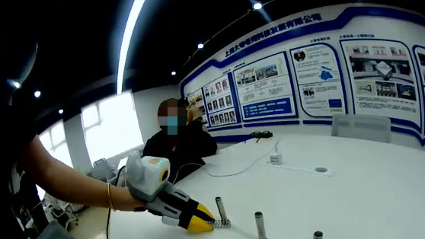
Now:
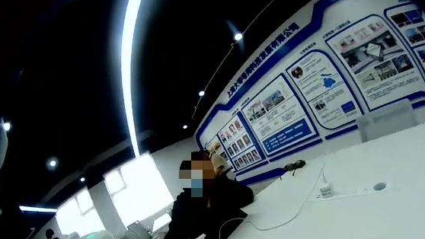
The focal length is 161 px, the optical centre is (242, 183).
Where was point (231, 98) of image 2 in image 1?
[227, 58]
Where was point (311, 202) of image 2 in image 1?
[260, 165]
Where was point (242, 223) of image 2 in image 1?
[199, 169]
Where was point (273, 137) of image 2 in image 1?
[254, 105]
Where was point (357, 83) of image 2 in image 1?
[353, 87]
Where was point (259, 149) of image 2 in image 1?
[237, 112]
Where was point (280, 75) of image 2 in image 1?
[282, 53]
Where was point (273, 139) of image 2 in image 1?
[254, 107]
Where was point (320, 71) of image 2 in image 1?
[322, 63]
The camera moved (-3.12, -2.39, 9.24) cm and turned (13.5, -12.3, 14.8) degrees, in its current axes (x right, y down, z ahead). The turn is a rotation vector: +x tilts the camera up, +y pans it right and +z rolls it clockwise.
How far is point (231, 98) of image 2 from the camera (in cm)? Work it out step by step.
Match in image 1: (227, 58)
Lens distortion: too large to triangulate
Depth by eye ~ 290.9 cm
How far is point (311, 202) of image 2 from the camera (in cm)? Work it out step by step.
Match in image 1: (260, 165)
Lens distortion: too large to triangulate
Depth by eye ~ 47.7 cm
